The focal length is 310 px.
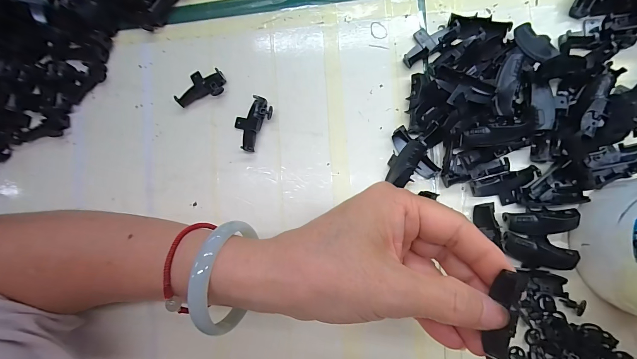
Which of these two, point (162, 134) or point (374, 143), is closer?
point (374, 143)

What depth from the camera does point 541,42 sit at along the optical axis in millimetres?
198

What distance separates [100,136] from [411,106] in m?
0.255

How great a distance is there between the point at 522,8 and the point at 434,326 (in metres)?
0.228

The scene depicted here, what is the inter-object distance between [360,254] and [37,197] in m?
0.286

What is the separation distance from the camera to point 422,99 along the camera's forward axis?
213 mm

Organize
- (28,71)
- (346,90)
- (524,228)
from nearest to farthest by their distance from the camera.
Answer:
(524,228), (346,90), (28,71)

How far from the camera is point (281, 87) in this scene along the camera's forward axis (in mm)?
243

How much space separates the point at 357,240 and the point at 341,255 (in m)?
0.011

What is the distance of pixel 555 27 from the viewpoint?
0.221 m

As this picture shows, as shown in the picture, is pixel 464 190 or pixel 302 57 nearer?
pixel 464 190

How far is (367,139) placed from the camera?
22.9cm

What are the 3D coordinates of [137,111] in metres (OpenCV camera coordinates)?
(-0.149, -0.056, 0.254)

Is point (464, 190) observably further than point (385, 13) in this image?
No

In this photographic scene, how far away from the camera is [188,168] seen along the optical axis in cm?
24.5

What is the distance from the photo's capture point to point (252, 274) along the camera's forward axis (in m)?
0.145

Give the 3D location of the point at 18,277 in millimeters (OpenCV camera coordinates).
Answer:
(-159, 52, 163)

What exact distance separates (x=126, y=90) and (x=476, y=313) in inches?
11.58

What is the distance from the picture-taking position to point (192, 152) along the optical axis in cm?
24.6

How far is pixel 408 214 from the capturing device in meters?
0.152

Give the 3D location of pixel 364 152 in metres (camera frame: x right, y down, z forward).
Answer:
(0.034, -0.020, 0.229)

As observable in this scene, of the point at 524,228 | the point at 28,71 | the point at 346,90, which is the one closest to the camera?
the point at 524,228

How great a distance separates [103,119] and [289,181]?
17.0 centimetres
